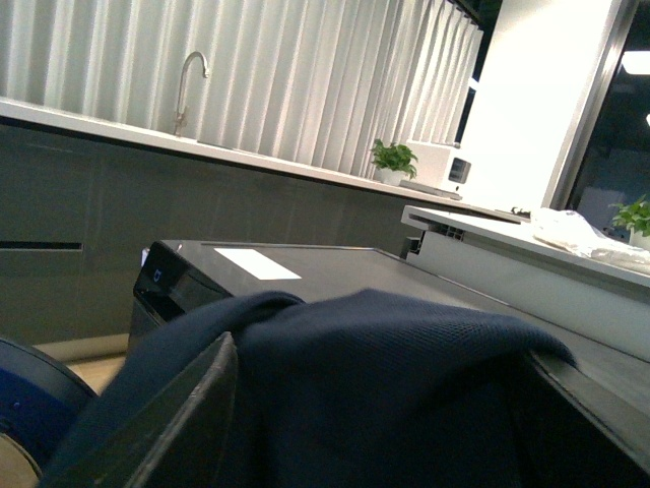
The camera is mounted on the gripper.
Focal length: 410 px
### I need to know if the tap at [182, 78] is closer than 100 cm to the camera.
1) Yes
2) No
2

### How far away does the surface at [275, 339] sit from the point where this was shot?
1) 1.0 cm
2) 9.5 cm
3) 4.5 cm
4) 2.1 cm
2

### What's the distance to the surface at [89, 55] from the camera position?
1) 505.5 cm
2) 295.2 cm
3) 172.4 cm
3

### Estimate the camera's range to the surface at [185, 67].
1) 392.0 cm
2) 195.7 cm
2

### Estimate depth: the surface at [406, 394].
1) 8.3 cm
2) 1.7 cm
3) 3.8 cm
1

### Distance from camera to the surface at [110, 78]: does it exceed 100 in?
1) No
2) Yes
1

